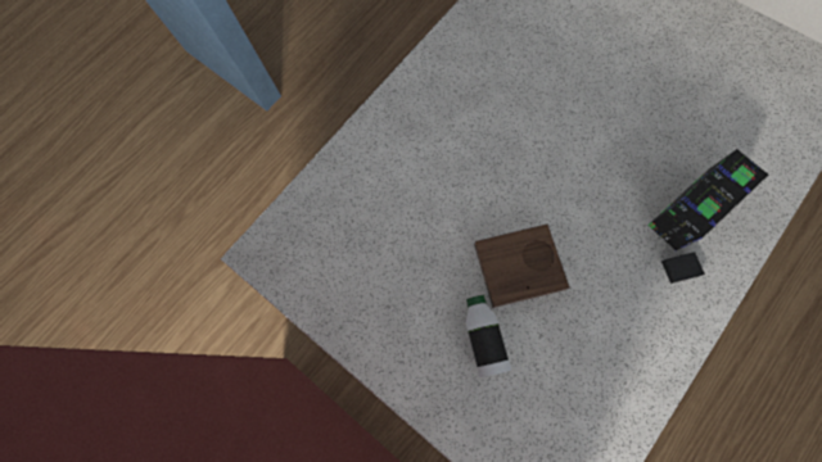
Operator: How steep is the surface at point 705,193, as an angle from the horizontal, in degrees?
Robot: 0
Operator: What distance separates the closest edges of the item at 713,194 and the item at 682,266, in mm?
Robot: 10
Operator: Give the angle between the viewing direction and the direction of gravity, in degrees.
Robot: 17
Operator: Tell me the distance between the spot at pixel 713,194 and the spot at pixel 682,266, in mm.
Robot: 120
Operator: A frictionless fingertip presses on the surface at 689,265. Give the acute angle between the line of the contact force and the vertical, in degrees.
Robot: 0
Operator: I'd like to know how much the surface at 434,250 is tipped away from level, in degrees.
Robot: 0
